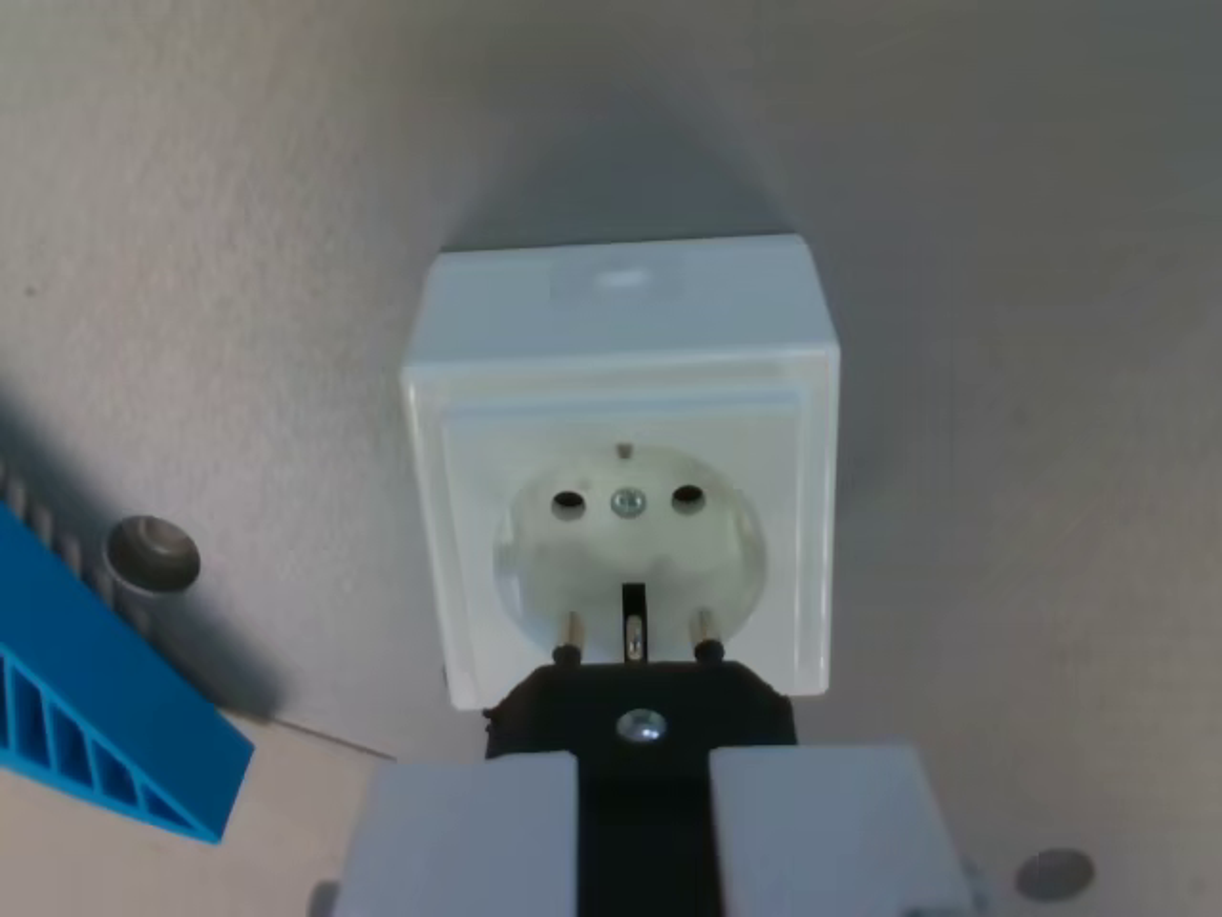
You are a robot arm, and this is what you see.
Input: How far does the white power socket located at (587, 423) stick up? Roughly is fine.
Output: 5 centimeters
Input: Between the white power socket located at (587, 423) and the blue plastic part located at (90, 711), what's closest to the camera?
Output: the white power socket
